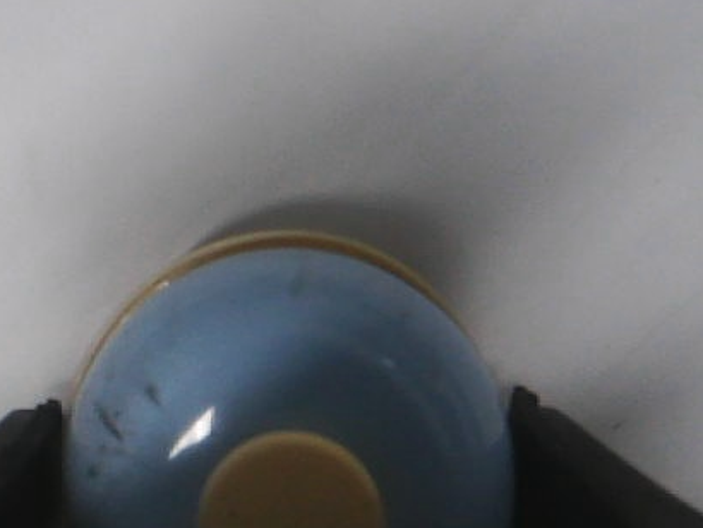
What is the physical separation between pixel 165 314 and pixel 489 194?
66 mm

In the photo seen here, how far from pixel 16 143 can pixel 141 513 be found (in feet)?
0.233

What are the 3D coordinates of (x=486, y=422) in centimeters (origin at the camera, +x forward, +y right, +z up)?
(10.0, 1.6, -1.9)

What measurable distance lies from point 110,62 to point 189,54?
13mm

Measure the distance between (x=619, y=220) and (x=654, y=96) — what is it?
0.070 ft

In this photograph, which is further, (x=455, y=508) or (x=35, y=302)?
(x=35, y=302)

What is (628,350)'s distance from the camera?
142 mm

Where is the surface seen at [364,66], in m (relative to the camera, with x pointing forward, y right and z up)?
(0.140, 0.002, 0.033)

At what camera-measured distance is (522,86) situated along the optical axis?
14.3cm

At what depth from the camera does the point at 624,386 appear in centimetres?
14.2

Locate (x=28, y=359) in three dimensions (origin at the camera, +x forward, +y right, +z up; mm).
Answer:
(132, -52, -15)

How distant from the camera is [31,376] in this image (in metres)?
0.132

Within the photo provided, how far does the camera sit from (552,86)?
0.469 feet

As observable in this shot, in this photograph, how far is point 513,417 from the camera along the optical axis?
113mm

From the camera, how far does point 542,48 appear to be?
0.143 metres

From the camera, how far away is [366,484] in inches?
3.49

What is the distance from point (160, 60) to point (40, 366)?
5.3cm

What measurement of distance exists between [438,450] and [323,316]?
0.063 feet

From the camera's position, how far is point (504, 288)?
0.462 feet

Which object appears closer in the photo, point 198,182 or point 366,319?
point 366,319
